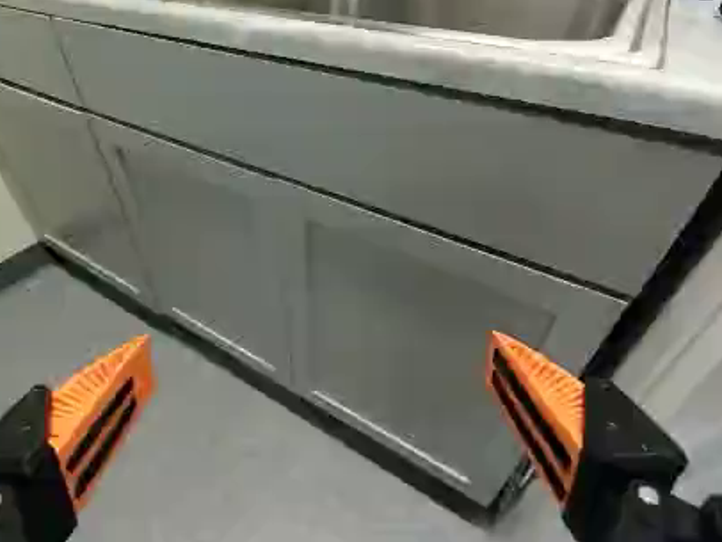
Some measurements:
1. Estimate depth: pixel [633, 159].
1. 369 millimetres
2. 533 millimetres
1. 369 millimetres
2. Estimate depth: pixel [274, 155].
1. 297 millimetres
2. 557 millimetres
2. 557 millimetres
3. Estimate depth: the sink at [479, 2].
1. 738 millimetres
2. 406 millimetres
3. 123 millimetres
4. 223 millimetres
1. 738 millimetres
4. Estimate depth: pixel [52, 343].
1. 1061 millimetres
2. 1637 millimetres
1. 1061 millimetres
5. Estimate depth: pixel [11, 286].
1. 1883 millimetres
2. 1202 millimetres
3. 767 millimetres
2. 1202 millimetres
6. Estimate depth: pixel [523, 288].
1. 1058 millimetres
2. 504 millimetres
2. 504 millimetres
